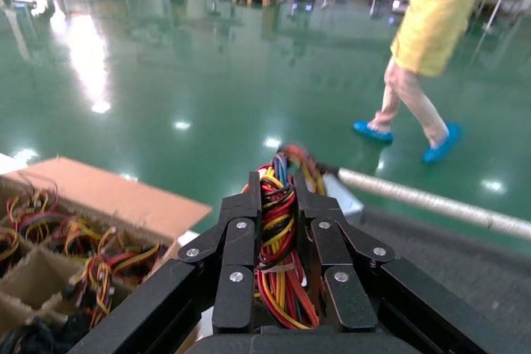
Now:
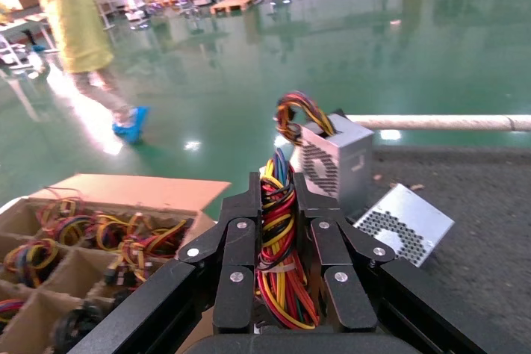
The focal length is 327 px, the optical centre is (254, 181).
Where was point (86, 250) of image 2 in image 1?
[49, 253]
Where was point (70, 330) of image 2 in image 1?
[15, 346]
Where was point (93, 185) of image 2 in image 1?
[72, 178]
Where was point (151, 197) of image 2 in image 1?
[130, 209]
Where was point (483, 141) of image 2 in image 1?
[460, 225]
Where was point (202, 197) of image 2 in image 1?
[181, 220]
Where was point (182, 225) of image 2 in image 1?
[155, 250]
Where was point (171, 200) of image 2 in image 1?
[149, 217]
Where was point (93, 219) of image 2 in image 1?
[64, 220]
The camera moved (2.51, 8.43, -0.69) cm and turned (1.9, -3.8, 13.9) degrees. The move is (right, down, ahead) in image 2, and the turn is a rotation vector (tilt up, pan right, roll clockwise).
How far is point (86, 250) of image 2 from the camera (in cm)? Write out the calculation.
Same point in image 1: (49, 253)
Lens distortion: small
Corrected for the turn = (49, 253) rotated by (-1.9, 3.8, -13.9) degrees = (100, 305)
Shift in y = 305 - 250 = 55 px
Pixels from centre = 305 - 181 = 124 px
Depth = (focal length * move down - pixels from centre * move ahead) / shift = (327 * 8.43 - 124 * (-0.69)) / 55 = (2756.61 - (-85.56)) / 55 = 2842.17 / 55 = 51.7 cm
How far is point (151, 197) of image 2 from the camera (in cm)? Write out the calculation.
Same point in image 1: (130, 209)
Lens distortion: small
Corrected for the turn = (130, 209) rotated by (-1.9, 3.8, -13.9) degrees = (165, 245)
Shift in y = 245 - 197 = 48 px
Pixels from centre = 245 - 181 = 64 px
Depth = (focal length * move down - pixels from centre * move ahead) / shift = (327 * 8.43 - 64 * (-0.69)) / 48 = (2756.61 - (-44.16)) / 48 = 2800.77 / 48 = 58.3 cm
